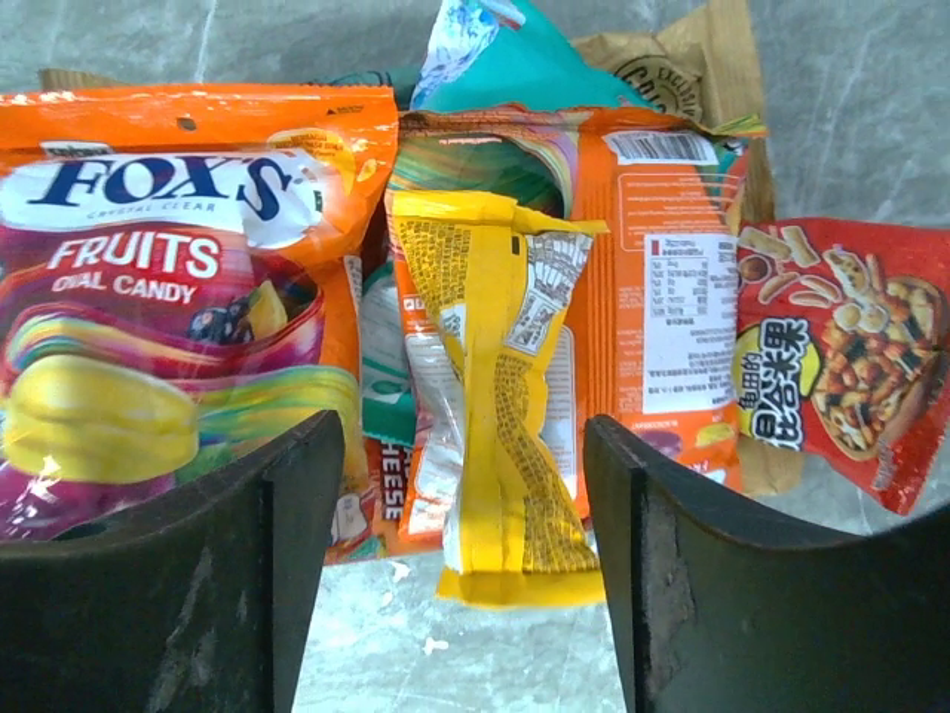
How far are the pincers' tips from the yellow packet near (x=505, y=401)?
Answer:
The fingertips are 19 mm from the yellow packet near (x=505, y=401).
